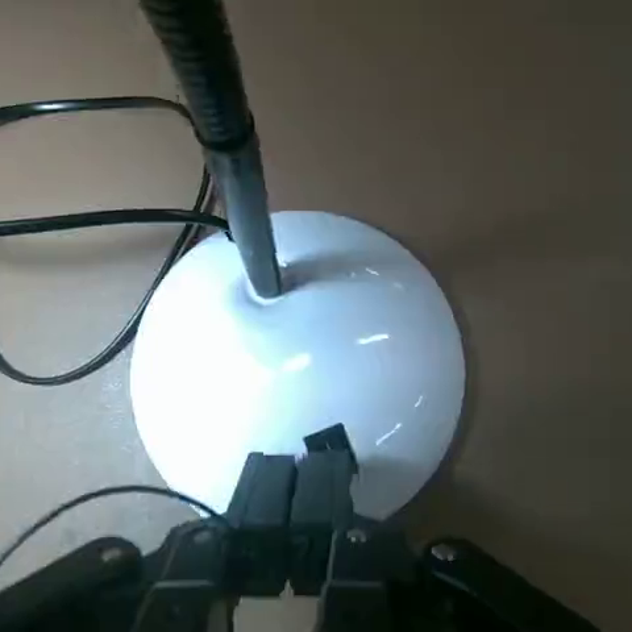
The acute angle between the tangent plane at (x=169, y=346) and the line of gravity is 79°.
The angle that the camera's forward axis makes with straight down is 13°.
